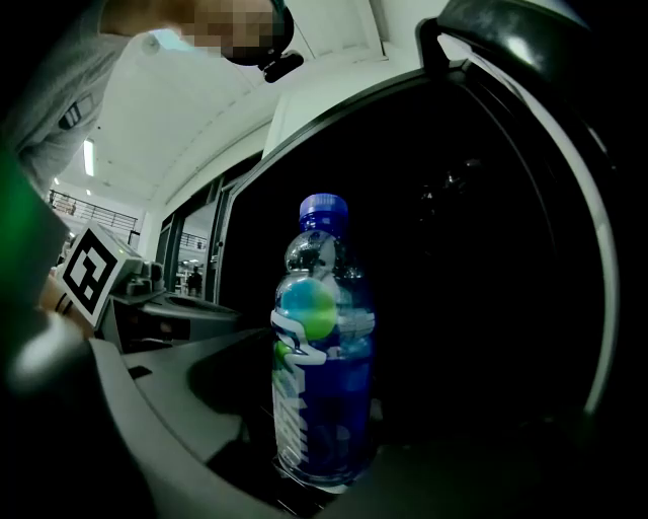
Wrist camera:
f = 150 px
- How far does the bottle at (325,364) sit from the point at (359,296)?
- 3.8 cm
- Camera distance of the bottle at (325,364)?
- 6.5 cm
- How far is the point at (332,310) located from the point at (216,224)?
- 174.3 cm
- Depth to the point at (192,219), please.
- 194.8 cm
